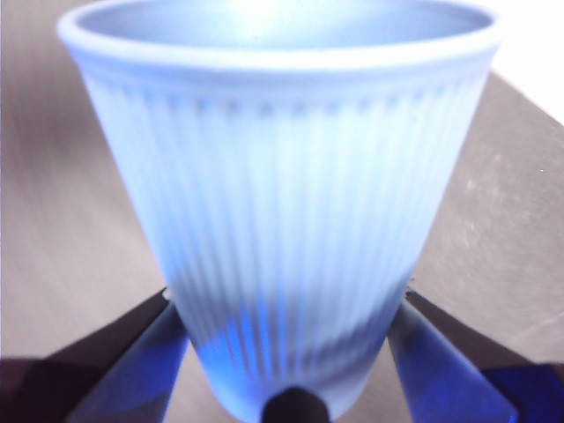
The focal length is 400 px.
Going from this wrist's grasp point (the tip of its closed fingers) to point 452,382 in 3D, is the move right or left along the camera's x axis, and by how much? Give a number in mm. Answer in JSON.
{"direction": "right", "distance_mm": 23}

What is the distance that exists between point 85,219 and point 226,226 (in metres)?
0.288

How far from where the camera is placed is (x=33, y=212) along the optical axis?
0.978 ft

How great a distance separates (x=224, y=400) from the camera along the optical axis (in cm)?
5.9

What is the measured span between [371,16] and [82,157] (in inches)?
11.90

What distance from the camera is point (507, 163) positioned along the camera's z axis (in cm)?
53.6

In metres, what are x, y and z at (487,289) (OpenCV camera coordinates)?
(0.208, 0.083, 0.419)

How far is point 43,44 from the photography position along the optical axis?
36.2 centimetres

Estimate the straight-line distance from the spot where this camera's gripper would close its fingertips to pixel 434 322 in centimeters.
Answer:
5.5

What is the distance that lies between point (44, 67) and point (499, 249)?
496mm

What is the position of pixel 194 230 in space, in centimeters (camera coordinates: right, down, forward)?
(-1.6, 0.3, 6.5)

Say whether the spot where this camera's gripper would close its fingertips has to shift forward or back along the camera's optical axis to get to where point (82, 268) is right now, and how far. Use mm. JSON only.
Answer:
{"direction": "forward", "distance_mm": 160}

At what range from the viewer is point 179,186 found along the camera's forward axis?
0.196ft

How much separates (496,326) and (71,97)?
455 mm

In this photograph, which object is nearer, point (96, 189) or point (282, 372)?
point (282, 372)

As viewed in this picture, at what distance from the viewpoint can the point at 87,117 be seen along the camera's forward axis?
1.141 ft

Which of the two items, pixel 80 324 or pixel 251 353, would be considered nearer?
pixel 251 353

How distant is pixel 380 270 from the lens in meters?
0.074

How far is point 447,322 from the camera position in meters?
0.090

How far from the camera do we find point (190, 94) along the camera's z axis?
4.9 cm

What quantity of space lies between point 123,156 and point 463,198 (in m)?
0.471

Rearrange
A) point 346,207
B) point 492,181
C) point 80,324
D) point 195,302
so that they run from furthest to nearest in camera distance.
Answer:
point 492,181
point 80,324
point 195,302
point 346,207

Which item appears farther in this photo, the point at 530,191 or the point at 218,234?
the point at 530,191

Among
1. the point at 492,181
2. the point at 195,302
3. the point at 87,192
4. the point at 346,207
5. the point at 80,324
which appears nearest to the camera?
the point at 346,207

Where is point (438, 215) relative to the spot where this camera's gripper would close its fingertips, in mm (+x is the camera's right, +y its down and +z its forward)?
(167, -20, 312)

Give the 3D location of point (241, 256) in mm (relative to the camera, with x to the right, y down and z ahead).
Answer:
(-8, 8, 66)
